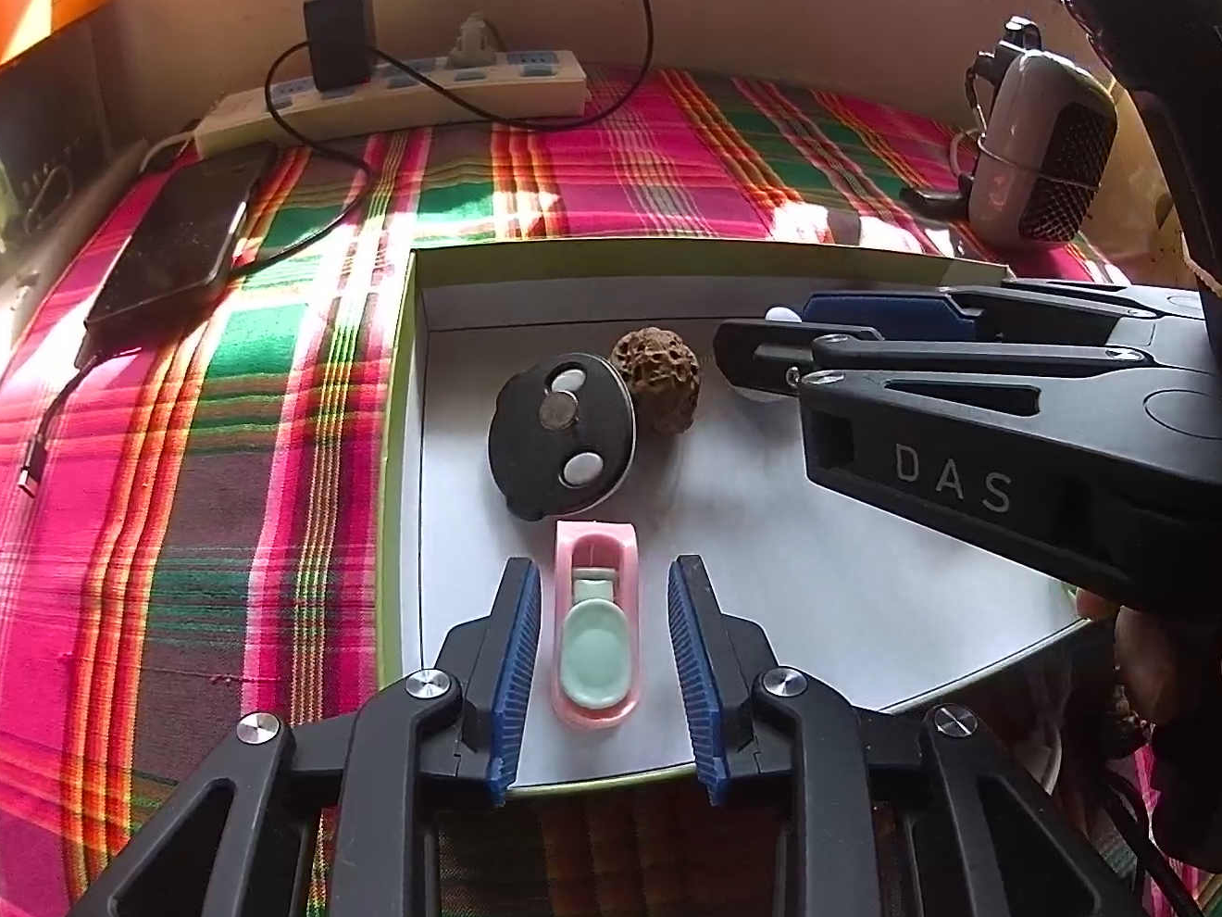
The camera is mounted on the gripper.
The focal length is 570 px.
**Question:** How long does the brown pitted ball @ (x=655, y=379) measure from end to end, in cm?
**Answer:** 3.0

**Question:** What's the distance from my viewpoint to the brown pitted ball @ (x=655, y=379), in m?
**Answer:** 0.148

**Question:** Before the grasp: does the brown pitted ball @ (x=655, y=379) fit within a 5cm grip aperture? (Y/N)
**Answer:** Y

